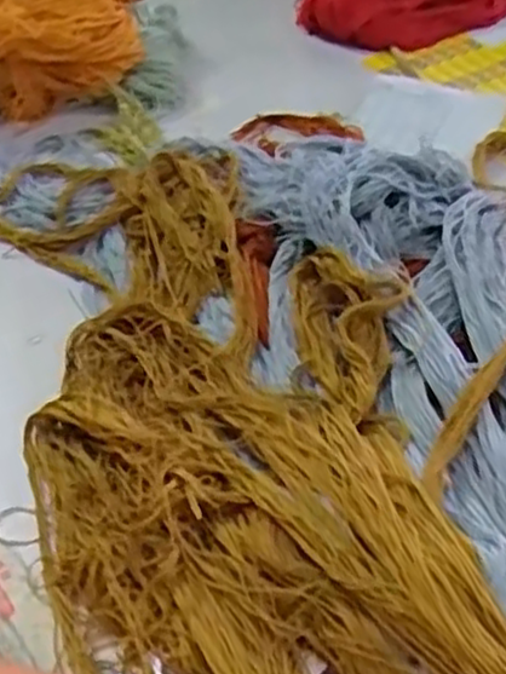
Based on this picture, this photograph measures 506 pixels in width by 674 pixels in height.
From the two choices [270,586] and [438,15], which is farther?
[438,15]

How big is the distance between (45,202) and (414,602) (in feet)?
1.32

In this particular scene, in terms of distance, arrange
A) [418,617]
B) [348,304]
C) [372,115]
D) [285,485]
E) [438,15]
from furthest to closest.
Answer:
[438,15]
[372,115]
[348,304]
[285,485]
[418,617]

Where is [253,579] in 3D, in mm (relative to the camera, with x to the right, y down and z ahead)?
(0, 112, 402)

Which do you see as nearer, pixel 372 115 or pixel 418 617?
pixel 418 617

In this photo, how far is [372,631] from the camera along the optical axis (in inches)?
14.91

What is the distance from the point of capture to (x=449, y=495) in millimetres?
414

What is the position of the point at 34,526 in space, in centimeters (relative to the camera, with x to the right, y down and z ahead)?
(-11.6, 10.0, 45.3)

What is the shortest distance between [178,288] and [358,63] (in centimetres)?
34.9

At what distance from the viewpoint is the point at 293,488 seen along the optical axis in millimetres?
420

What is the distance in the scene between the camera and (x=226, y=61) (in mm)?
781

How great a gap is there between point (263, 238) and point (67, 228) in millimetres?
149

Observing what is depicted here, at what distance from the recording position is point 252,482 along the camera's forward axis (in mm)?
424

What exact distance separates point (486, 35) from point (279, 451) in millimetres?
533

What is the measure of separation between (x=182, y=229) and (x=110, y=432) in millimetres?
177

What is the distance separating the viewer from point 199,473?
43.2cm

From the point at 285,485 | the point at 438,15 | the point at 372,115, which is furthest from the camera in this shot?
the point at 438,15

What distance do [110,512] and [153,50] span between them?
1.434 ft

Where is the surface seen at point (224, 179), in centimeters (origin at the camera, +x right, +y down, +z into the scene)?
(-2.0, -10.8, 58.4)

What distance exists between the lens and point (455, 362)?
45.8 centimetres

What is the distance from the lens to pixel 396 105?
2.247 feet

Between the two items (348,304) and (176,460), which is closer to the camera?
(176,460)

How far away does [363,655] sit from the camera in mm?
376
